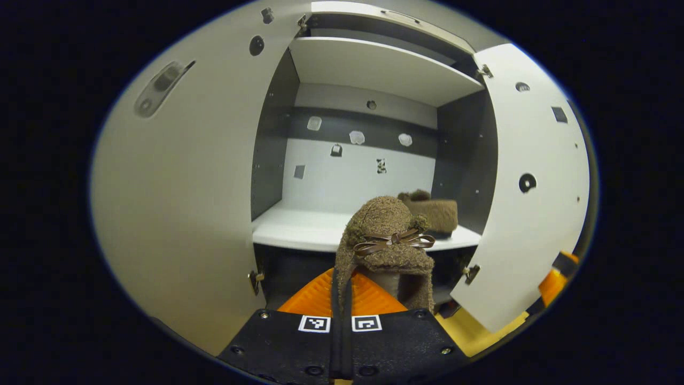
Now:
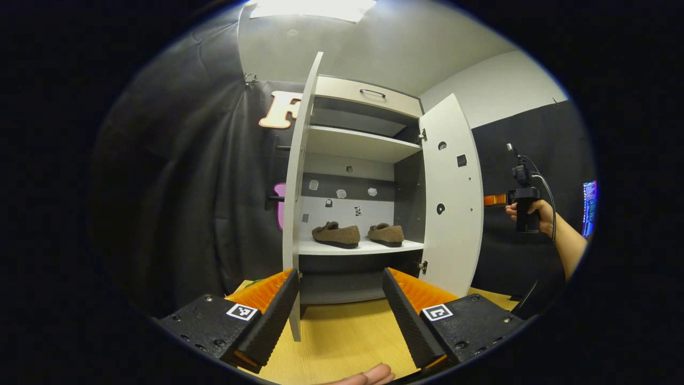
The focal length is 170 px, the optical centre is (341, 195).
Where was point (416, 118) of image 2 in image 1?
[468, 54]
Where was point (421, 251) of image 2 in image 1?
[474, 248]
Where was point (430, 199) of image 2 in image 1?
[505, 164]
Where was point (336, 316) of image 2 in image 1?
hidden
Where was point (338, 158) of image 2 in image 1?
[355, 88]
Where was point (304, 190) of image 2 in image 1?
[299, 131]
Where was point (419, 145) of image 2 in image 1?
[481, 82]
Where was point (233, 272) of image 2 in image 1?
hidden
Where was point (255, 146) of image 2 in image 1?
hidden
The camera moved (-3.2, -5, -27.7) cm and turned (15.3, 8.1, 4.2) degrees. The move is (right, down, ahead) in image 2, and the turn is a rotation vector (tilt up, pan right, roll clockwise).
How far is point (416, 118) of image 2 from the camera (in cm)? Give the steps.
In image 1: (468, 54)
Lens distortion: too large to triangulate
Estimated depth ≈ 63.1 cm
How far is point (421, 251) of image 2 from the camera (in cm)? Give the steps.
In image 1: (474, 248)
Lens distortion: too large to triangulate
Estimated depth ≈ 55.8 cm
